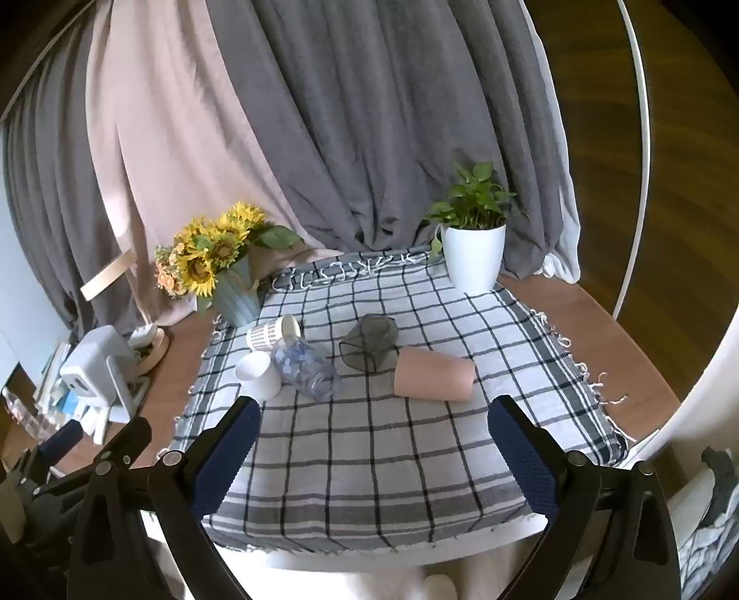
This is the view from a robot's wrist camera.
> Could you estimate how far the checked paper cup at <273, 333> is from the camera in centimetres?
50.6 cm
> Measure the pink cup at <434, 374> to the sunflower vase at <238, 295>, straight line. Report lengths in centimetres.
46.5 cm
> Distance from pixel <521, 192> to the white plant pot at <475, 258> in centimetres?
18.7 cm
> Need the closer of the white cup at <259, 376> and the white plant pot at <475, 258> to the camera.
The white cup
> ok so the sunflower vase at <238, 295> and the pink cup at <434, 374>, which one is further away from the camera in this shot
The sunflower vase
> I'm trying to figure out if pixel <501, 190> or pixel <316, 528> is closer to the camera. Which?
Pixel <316, 528>
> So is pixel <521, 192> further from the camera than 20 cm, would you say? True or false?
True
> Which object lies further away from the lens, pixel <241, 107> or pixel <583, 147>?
Pixel <241, 107>
